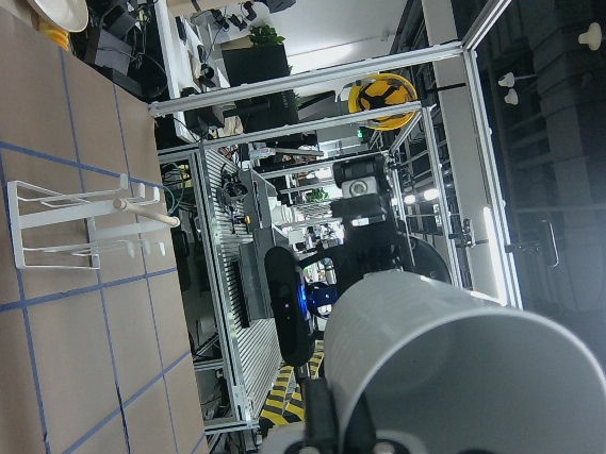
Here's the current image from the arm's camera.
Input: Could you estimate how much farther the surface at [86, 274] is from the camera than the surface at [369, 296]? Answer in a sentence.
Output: Compared with the surface at [369, 296], the surface at [86, 274] is farther from the lens by 0.719 meters.
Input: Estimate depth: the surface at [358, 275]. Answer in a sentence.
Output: From the lens, the surface at [358, 275] is about 0.291 meters away.
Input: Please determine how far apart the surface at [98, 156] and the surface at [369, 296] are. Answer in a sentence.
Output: The estimated distance from the surface at [369, 296] to the surface at [98, 156] is 0.988 meters.
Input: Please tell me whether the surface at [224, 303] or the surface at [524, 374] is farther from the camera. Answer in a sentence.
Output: Comparing how far the surface at [224, 303] and the surface at [524, 374] are from the camera, the farther is the surface at [224, 303].
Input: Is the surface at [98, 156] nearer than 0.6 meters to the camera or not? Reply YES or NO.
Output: NO
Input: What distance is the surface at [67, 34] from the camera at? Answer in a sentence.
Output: The surface at [67, 34] lies at roughly 1.050 meters from the camera.
